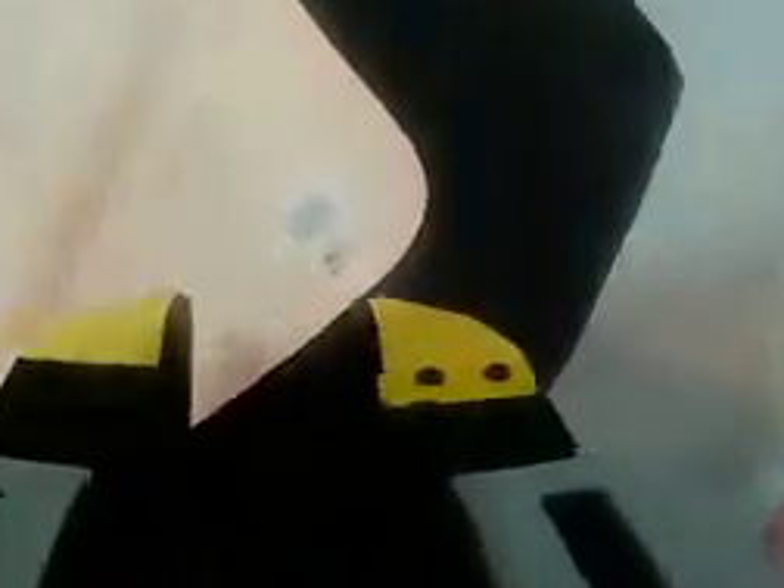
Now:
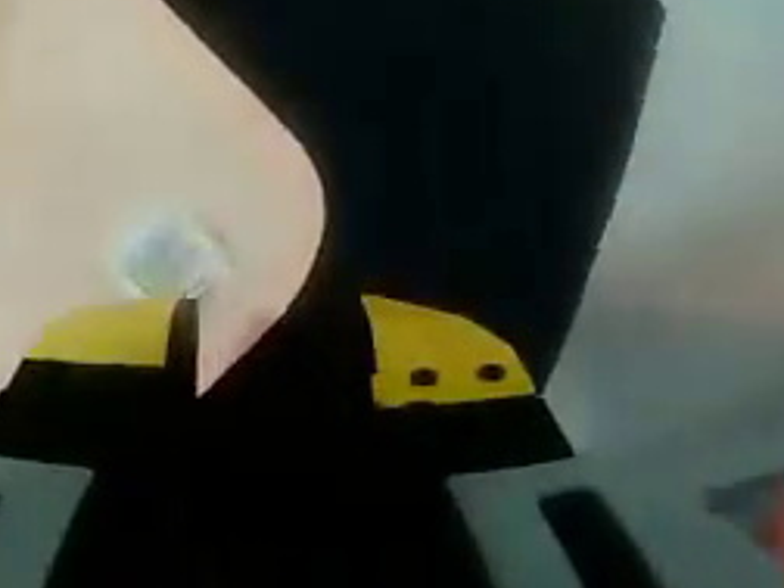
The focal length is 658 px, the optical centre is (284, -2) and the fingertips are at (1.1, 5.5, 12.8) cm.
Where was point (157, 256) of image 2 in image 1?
[299, 247]
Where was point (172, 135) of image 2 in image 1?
[318, 144]
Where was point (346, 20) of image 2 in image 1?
[450, 63]
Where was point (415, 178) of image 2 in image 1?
[494, 199]
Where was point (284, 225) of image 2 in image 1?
[400, 225]
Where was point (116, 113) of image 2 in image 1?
[277, 114]
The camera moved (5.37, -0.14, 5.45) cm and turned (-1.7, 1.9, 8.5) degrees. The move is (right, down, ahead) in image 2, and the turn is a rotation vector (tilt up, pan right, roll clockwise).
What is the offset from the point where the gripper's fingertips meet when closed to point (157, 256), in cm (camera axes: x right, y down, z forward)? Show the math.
In image 1: (299, 247)
Lens distortion: too large to triangulate
Depth ~ 18.6 cm
Right of the camera ~ -3.9 cm
Down from the camera ~ 7.9 cm
Offset = (right, down, depth) - fingertips = (-3.9, 7.9, 18.6) - (1.1, 5.5, 12.8) = (-5.0, 2.4, 5.8) cm
Is that point where the fingertips would close? no
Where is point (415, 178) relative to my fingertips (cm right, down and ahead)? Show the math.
In image 1: (494, 199)
Lens distortion: too large to triangulate
Depth ~ 24.5 cm
Right of the camera ~ 5.1 cm
Down from the camera ~ 7.0 cm
Offset = (right, down, depth) - fingertips = (5.1, 7.0, 24.5) - (1.1, 5.5, 12.8) = (4.0, 1.5, 11.7) cm
Is that point where the fingertips would close? no
